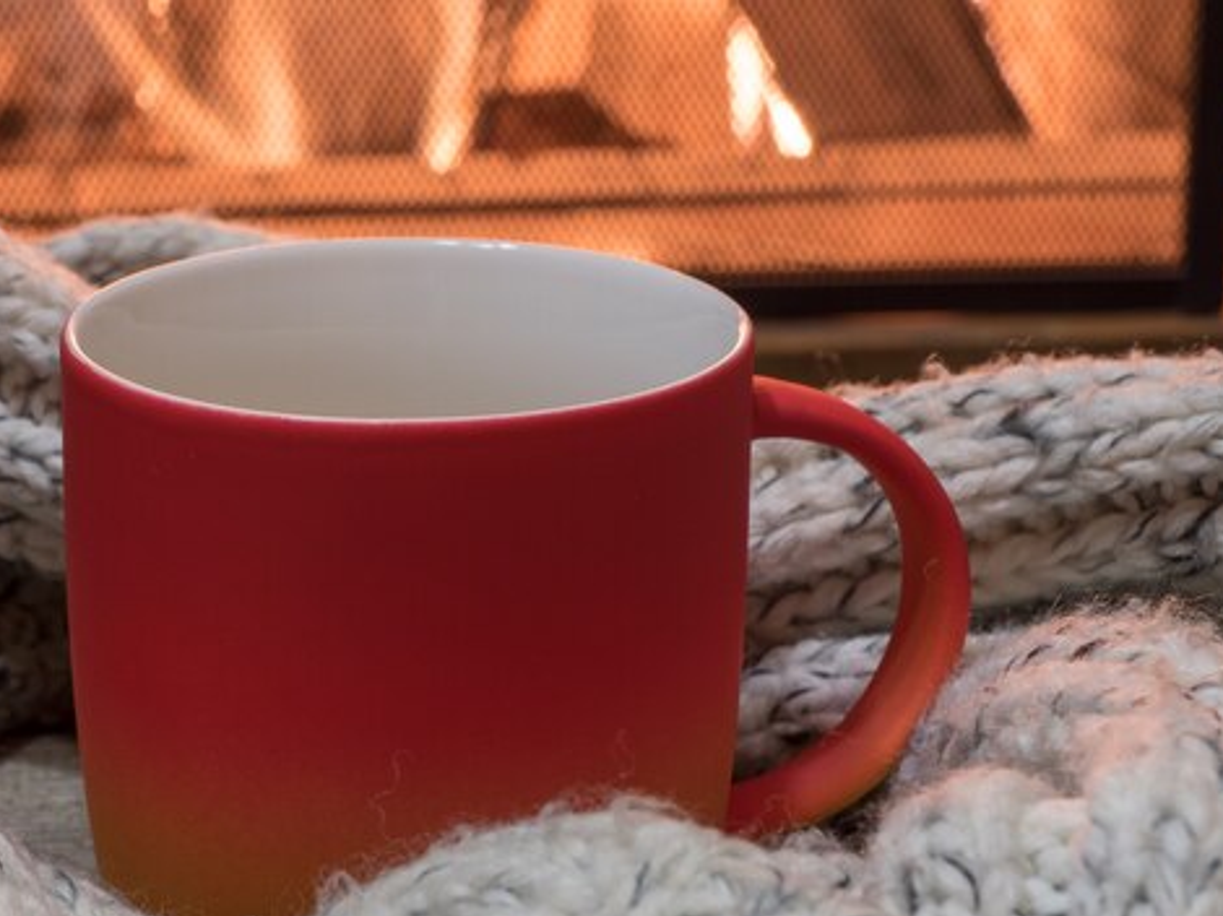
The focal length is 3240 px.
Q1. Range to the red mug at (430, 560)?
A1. Around 386 mm

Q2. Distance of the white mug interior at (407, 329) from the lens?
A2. Around 453 mm

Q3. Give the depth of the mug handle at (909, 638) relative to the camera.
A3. Around 443 mm

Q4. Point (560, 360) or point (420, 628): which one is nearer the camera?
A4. Point (420, 628)

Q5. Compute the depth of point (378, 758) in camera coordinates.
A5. Around 394 mm

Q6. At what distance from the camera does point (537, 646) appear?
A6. Around 392 mm

